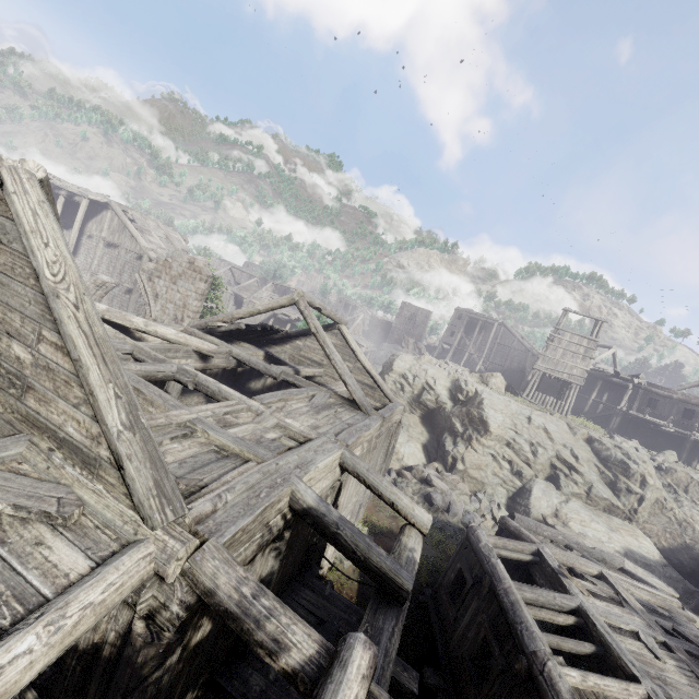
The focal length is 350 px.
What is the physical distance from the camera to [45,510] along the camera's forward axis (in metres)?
3.46

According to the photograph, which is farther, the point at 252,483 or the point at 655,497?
the point at 655,497

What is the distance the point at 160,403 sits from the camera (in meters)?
6.87

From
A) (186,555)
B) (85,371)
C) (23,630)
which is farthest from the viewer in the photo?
(85,371)

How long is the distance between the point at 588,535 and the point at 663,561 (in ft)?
19.7

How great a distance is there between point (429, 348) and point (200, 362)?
180 ft

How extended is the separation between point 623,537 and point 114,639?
24.0 meters

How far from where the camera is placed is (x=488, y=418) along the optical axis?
2172 centimetres

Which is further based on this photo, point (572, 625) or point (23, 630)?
point (572, 625)

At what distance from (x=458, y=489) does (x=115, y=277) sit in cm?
3044

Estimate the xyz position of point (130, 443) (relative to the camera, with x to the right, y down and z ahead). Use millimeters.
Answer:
(-2456, 1060, 3920)

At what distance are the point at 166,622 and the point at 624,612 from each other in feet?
38.1

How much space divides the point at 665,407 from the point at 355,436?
33.7 meters

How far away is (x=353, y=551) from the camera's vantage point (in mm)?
5375

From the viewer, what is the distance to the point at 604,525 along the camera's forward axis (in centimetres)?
1881

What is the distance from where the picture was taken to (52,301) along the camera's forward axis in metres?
4.28

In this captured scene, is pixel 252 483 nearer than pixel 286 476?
Yes

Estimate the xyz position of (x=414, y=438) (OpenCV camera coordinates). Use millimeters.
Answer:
(4480, 6136, 24094)

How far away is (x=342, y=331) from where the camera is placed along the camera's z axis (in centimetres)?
1795

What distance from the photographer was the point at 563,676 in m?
6.42

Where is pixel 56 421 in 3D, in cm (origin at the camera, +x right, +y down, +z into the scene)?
(-359, 88, 428)

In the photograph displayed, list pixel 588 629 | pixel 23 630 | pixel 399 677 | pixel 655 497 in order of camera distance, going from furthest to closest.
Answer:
pixel 655 497 → pixel 588 629 → pixel 399 677 → pixel 23 630

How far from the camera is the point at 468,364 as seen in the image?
52.3m
